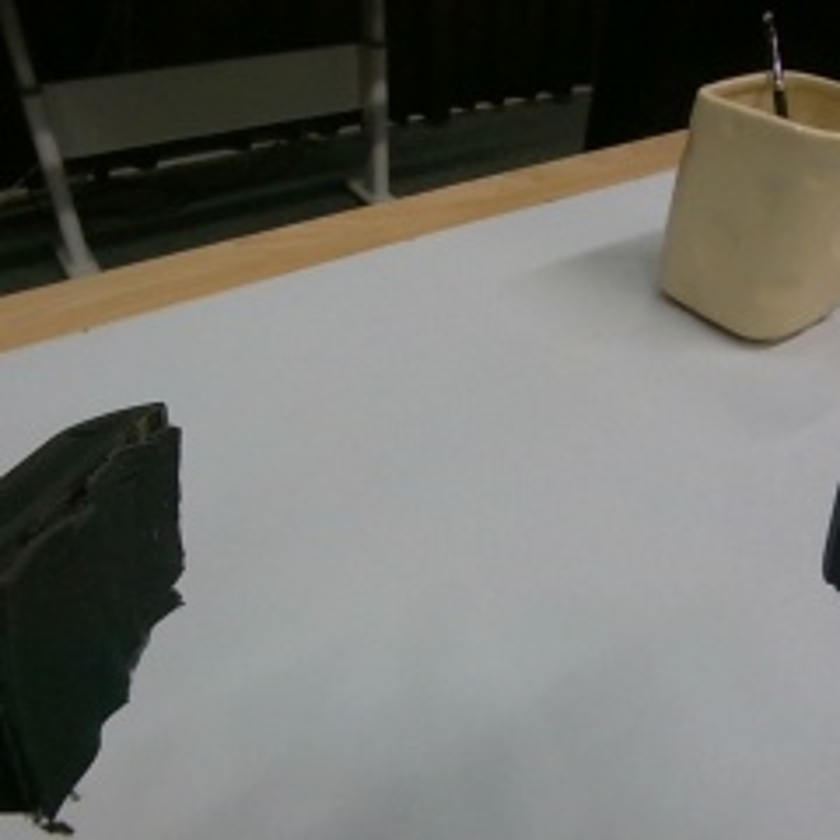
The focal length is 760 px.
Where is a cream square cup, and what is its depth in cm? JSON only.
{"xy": [785, 183], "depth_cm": 34.0}
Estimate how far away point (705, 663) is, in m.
0.247
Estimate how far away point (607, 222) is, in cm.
50.6
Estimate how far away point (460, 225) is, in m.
0.545
